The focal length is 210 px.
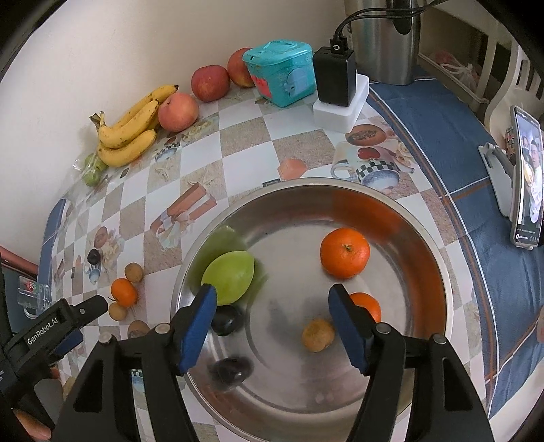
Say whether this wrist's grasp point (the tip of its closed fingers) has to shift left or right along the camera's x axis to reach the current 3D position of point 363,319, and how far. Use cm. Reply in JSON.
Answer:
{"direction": "right", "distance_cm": 3.9}

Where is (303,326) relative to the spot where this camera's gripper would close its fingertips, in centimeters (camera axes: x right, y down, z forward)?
(2.7, 4.3, 3.7)

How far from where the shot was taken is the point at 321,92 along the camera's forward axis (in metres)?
0.195

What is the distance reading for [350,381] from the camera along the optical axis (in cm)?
13.7

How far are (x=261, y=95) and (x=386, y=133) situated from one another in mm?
194

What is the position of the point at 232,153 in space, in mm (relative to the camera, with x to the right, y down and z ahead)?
(-50, -104, 252)

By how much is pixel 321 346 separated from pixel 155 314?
0.187 m

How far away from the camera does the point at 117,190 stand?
306 millimetres

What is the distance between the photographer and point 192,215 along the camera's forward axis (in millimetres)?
235

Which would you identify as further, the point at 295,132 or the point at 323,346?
the point at 295,132

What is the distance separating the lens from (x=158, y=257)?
230mm

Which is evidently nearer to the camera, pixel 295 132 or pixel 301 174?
pixel 301 174

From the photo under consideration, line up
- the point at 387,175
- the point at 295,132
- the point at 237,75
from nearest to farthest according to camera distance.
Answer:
1. the point at 387,175
2. the point at 295,132
3. the point at 237,75

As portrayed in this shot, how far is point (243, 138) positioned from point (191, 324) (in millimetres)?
244

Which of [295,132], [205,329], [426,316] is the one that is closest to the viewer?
[205,329]

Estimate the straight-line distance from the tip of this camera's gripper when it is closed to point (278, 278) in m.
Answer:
0.057

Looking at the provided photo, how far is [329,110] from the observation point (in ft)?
0.677

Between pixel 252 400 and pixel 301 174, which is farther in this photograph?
pixel 301 174

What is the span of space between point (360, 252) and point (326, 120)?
0.554 ft

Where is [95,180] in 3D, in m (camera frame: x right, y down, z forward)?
(-0.406, -0.124, 0.343)

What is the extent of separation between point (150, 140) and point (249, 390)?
40.2 centimetres

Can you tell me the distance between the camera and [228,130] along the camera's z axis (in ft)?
0.892

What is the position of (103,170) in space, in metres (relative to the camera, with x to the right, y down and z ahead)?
(-0.400, -0.151, 0.362)

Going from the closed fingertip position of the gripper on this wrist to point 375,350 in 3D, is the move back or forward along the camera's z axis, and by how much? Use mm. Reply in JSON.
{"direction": "back", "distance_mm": 66}

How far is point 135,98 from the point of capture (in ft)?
1.051

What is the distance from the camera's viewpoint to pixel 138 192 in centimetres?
28.2

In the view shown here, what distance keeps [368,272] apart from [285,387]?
12.6cm
